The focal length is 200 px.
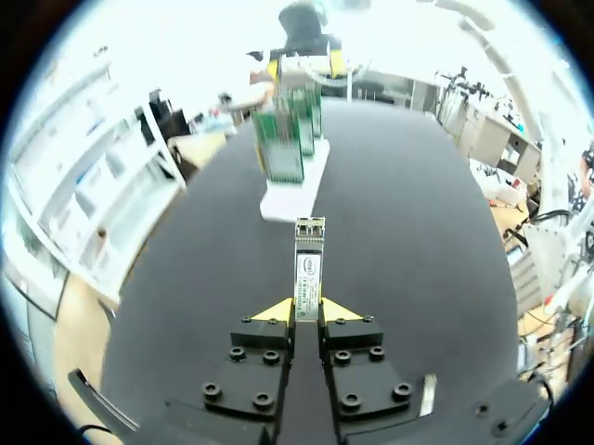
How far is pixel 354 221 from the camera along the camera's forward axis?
0.954ft

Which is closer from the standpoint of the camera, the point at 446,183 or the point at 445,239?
the point at 445,239

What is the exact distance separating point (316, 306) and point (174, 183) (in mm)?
1847

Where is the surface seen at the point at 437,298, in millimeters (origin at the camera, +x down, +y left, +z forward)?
(94, -173, 202)

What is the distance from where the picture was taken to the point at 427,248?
0.249 metres

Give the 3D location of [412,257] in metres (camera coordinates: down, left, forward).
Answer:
(0.043, -0.150, 0.244)

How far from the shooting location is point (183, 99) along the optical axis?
5.412ft

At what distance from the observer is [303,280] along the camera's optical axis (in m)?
0.098

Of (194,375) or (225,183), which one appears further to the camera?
(225,183)

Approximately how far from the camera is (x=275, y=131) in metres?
0.224

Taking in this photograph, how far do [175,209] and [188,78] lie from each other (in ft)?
8.178

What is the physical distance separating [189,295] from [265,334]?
22.3 cm

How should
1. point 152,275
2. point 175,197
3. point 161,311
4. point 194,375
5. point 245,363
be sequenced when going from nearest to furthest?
point 245,363 → point 194,375 → point 161,311 → point 152,275 → point 175,197

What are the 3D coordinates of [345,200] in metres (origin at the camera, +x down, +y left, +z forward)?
(-0.043, -0.066, 0.318)

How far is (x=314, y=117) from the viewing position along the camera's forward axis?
1.102 feet

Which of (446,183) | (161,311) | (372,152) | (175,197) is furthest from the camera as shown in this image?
(175,197)

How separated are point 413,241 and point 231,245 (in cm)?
27.3

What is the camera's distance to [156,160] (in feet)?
4.626

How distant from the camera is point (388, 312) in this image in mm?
202

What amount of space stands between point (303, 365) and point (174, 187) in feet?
5.704

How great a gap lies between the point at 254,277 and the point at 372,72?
2847 millimetres

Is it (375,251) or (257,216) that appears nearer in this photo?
(375,251)

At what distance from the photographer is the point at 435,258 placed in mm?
238
